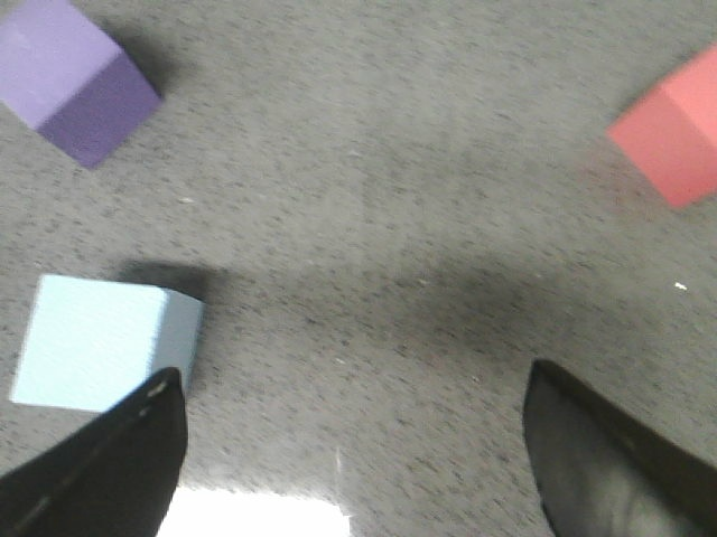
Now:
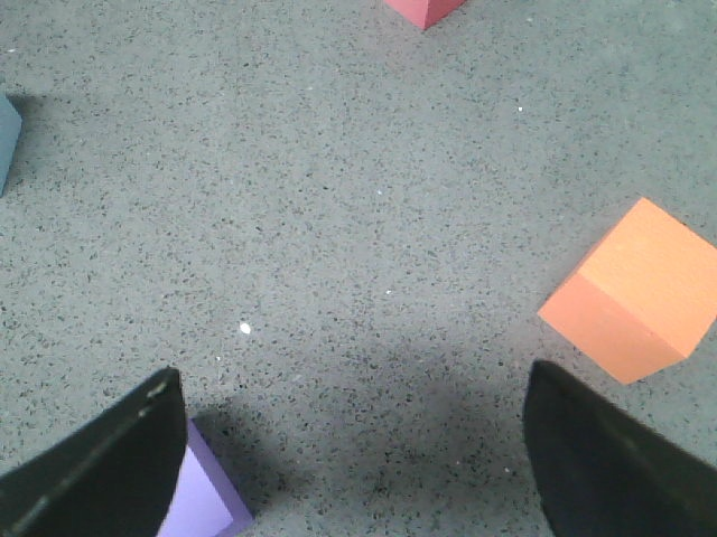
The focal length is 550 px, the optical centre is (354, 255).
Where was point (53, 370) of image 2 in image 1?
out of view
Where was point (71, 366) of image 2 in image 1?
out of view
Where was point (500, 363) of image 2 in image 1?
out of view
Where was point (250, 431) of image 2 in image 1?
out of view
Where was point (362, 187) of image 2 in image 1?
hidden
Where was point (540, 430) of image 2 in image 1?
on the gripper
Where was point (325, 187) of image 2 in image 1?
hidden
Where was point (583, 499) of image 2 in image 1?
on the gripper
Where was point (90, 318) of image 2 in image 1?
out of view
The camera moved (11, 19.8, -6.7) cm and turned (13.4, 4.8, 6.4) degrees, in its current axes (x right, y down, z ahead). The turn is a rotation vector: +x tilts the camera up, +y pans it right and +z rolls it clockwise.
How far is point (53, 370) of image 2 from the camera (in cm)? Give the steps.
In image 1: out of view, so can't triangulate
Depth ≈ 29.4 cm
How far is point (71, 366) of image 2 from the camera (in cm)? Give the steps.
In image 1: out of view, so can't triangulate
Depth ≈ 29.5 cm
